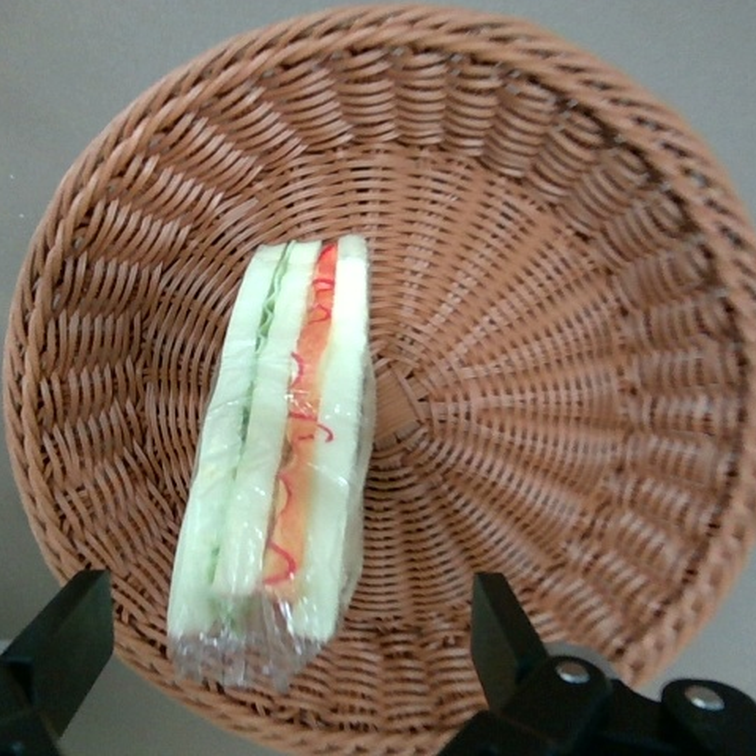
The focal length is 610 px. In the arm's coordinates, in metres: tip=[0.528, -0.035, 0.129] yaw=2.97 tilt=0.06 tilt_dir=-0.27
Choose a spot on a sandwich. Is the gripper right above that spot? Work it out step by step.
Sandwich: at (276, 455)
Where the gripper would land: (301, 565)
Error right in the image ≈ -0.009 m
Error up in the image ≈ 0.027 m
Image right, in the arm's axes = (cos(yaw), sin(yaw)) = (cos(2.97), sin(2.97)) = (-0.985, 0.171)
Image up, in the arm's axes = (-sin(yaw), cos(yaw)) = (-0.171, -0.985)
Move = error right × image right + error up × image up = -0.009 × (-0.985, 0.171) + 0.027 × (-0.171, -0.985) = (0.004, -0.028) m
Target = tip + move = (0.528, -0.035) + (0.004, -0.028) = (0.532, -0.063) m
Distance to move = √(0.004² + (-0.028)²) = 0.028 m
Lined up (within 0.02 m)? 0.028 ≥ 0.02, so no
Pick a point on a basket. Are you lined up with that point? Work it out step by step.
Basket: at (589, 362)
Where the gripper would land: (301, 565)
Error right in the image ≈ 0.112 m
Error up in the image ≈ 0.045 m
Image right, in the arm's axes = (cos(yaw), sin(yaw)) = (cos(2.97), sin(2.97)) = (-0.985, 0.171)
Image up, in the arm's axes = (-sin(yaw), cos(yaw)) = (-0.171, -0.985)
Move = error right × image right + error up × image up = 0.112 × (-0.985, 0.171) + 0.045 × (-0.171, -0.985) = (-0.118, -0.025) m
Target = tip + move = (0.528, -0.035) + (-0.118, -0.025) = (0.410, -0.060) m
Distance to move = √((-0.118)² + (-0.025)²) = 0.121 m
Lined up (within 0.02 m)? 0.121 ≥ 0.02, so no
